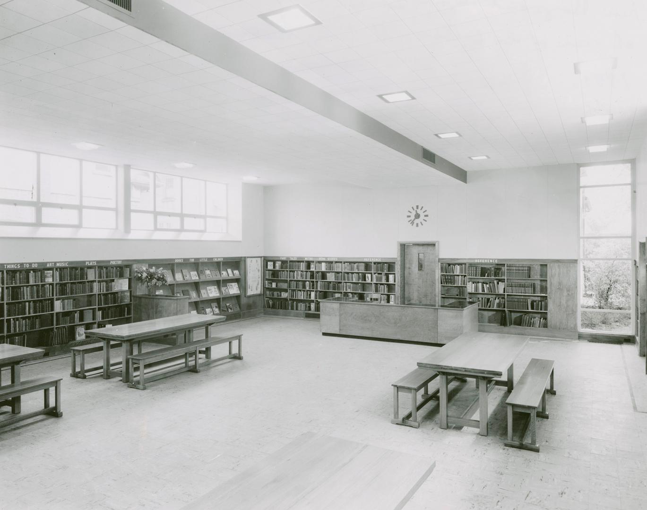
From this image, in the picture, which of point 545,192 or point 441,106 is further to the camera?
point 545,192

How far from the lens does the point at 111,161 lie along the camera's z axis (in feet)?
30.3

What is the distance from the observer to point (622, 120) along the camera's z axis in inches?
261

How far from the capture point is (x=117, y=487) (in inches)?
141

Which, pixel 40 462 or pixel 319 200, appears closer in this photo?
pixel 40 462

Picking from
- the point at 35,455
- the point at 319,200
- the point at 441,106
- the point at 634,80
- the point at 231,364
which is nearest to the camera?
the point at 35,455

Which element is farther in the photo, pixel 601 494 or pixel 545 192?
pixel 545 192

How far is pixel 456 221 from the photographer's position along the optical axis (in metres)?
11.0

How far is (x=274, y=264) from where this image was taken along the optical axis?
521 inches

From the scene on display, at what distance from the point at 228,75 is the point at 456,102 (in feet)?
9.69

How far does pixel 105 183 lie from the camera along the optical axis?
31.4ft

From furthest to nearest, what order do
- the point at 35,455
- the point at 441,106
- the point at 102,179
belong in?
the point at 102,179 → the point at 441,106 → the point at 35,455

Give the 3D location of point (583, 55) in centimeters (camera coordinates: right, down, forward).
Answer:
(245, -188, 439)

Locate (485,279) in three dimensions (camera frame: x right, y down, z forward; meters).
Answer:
(3.69, 0.57, 10.66)

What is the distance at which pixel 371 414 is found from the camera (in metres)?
5.16

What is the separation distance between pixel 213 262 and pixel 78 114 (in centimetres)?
657

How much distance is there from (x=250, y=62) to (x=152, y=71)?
88cm

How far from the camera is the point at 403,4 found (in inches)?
138

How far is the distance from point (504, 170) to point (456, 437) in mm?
7516

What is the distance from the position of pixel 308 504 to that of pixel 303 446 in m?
0.58

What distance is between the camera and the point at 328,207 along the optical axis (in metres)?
12.6

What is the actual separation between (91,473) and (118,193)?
7.13m

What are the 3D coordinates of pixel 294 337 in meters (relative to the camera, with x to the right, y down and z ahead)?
(-0.62, 1.75, 9.91)
